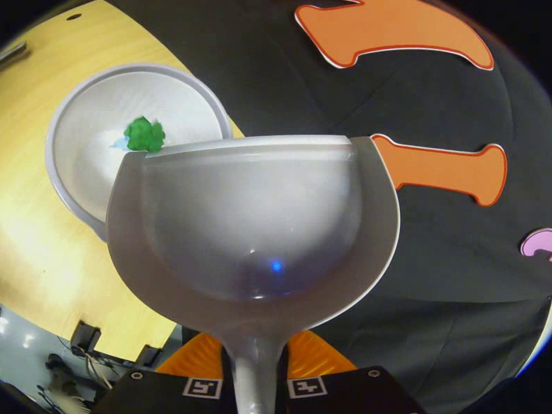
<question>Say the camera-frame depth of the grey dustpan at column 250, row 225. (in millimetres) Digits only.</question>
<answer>174</answer>
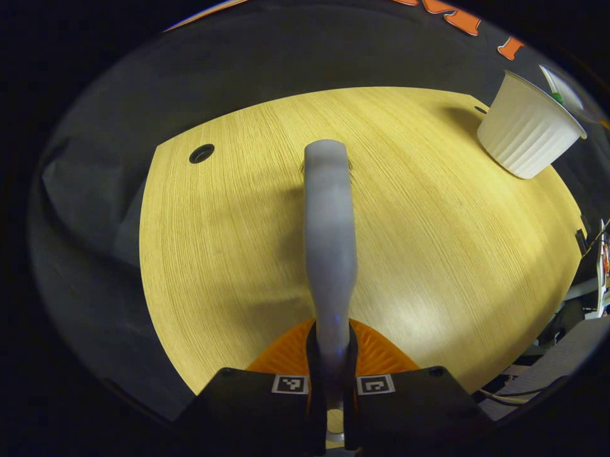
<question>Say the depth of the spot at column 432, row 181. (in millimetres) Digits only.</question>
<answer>216</answer>
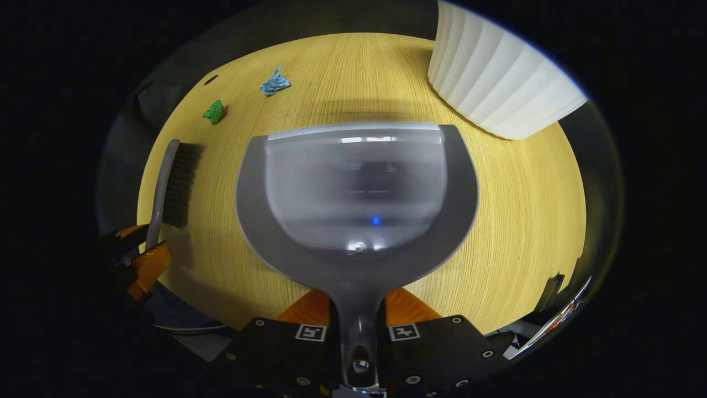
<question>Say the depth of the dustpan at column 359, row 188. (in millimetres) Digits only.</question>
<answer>177</answer>
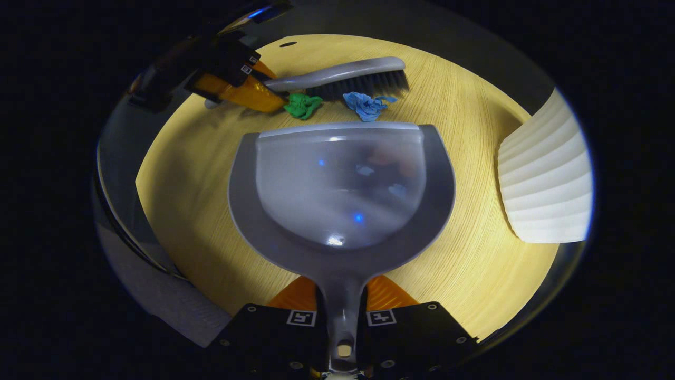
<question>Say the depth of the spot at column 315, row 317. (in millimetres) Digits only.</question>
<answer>67</answer>
